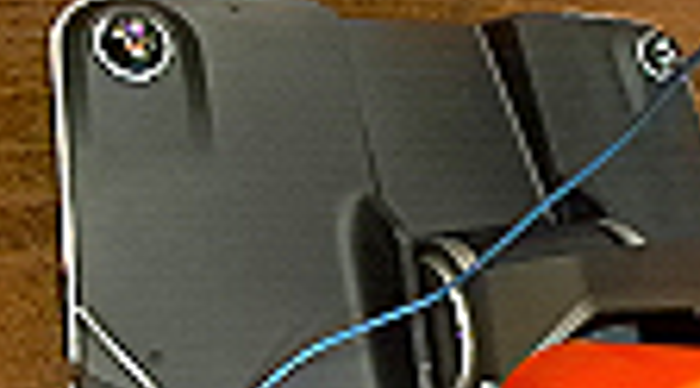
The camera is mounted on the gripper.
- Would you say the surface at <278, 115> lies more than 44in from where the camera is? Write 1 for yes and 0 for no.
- 0
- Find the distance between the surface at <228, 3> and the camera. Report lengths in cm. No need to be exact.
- 50cm
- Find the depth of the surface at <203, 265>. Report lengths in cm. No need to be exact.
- 42cm
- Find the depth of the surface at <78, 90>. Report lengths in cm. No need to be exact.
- 44cm
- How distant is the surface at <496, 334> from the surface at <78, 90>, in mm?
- 343mm
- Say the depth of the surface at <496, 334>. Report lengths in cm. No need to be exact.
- 35cm
